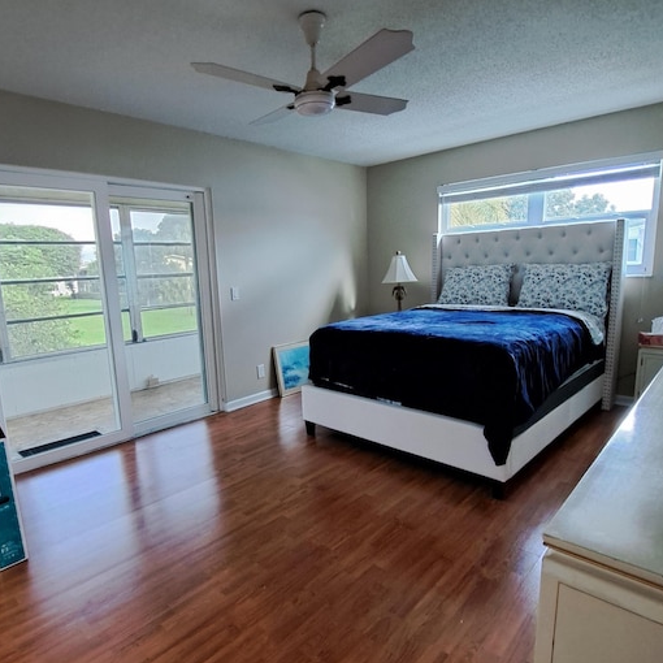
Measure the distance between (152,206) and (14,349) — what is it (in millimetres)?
1521

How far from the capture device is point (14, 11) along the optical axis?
1867mm

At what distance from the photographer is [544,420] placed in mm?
2820

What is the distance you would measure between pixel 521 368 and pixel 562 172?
7.94ft

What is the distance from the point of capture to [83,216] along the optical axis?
3113 millimetres

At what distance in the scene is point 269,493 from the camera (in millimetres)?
2563

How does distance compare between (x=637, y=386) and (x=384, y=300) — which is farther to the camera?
(x=384, y=300)

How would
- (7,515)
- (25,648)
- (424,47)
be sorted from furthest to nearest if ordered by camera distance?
1. (424,47)
2. (7,515)
3. (25,648)

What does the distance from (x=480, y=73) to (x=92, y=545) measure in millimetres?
3378

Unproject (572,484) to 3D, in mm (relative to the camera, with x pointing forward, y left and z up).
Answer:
(2673, -1379, -888)

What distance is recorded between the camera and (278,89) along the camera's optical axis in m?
1.98

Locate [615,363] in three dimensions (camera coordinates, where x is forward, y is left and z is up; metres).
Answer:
(3.87, -2.30, -0.27)

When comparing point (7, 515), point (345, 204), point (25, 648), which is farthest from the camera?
point (345, 204)

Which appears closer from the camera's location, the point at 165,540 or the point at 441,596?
the point at 441,596

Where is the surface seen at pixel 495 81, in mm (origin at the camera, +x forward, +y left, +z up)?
(2987, -1012, 1553)

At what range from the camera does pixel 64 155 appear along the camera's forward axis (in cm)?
293

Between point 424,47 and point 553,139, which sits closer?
point 424,47

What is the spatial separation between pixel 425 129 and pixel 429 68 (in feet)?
4.14

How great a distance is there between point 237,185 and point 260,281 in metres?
0.88

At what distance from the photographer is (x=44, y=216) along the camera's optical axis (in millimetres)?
2965

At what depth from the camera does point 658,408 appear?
1356mm

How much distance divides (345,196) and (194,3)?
336 centimetres

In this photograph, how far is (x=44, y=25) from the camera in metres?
2.00
